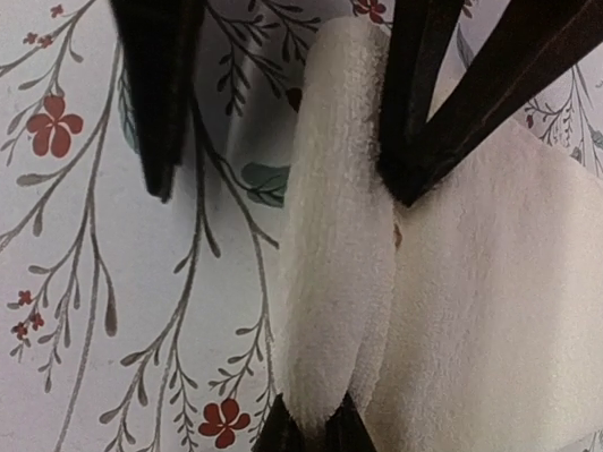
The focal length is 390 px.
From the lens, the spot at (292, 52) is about 10.4cm away.
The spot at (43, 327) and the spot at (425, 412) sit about 10.5cm from each other.
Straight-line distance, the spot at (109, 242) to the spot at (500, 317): 11.9cm.
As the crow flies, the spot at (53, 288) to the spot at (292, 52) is 9.0cm.
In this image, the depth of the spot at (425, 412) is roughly 10.0cm.
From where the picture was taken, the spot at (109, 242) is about 8.5cm away.
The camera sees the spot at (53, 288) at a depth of 8.0cm.
